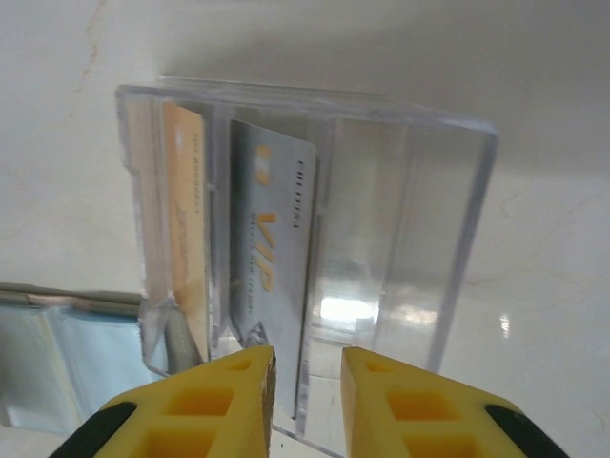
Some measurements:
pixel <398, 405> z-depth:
7.2 cm
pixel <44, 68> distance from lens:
16.4 cm
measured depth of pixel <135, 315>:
19.3 cm
